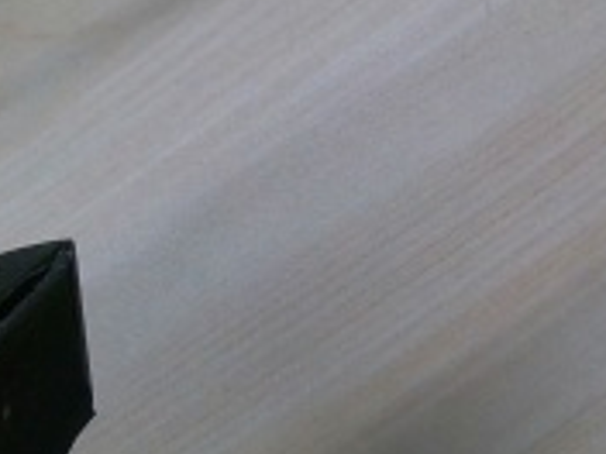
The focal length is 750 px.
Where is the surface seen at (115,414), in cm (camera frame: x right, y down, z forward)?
(-3.7, 3.8, 15.6)

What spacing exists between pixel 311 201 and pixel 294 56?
3.5cm

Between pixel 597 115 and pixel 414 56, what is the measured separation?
43 millimetres

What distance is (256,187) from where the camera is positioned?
166 mm

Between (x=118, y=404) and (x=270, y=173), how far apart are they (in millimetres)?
57

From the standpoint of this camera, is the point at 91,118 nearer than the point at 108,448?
No

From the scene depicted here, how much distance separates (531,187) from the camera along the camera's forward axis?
15.9cm

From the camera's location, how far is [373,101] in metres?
0.168

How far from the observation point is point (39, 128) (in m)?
0.175

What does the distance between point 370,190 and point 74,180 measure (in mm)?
65

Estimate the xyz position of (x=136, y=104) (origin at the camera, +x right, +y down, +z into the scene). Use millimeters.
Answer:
(-37, -28, 174)

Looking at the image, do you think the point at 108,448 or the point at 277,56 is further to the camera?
the point at 277,56

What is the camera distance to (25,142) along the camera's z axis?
0.573ft

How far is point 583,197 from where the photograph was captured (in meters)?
0.157

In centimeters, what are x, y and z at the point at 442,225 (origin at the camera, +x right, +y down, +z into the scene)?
(3.0, 0.0, 15.9)

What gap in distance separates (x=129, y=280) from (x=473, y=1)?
101mm

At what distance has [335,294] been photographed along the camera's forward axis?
0.157m

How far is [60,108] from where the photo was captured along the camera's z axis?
17.6 centimetres

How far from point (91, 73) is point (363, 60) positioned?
6.3cm

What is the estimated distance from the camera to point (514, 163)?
16.1 cm
